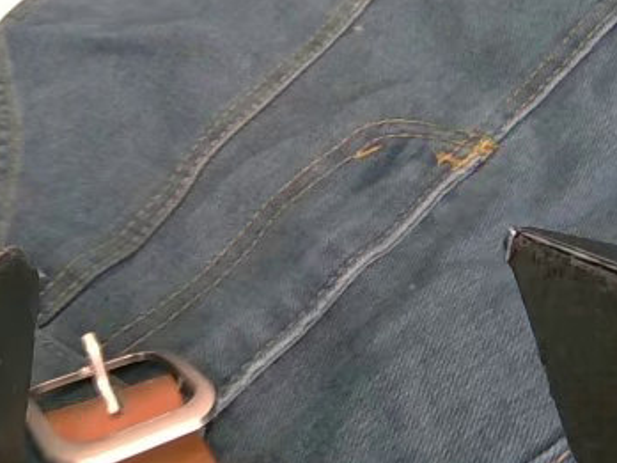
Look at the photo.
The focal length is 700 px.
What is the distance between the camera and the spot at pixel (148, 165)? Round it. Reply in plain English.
26 cm from the camera.
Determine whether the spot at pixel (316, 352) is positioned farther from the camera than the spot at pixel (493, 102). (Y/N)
N
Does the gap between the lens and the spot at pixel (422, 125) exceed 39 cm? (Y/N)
N
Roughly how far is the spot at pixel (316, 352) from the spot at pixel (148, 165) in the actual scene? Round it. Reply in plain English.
Just about 10 cm.
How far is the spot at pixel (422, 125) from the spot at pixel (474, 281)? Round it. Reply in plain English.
Around 7 cm, point to point.
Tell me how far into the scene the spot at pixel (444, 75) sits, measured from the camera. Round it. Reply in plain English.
It's 27 cm away.
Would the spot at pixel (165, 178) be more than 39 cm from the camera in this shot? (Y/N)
N
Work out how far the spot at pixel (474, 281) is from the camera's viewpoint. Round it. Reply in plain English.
Approximately 20 cm.
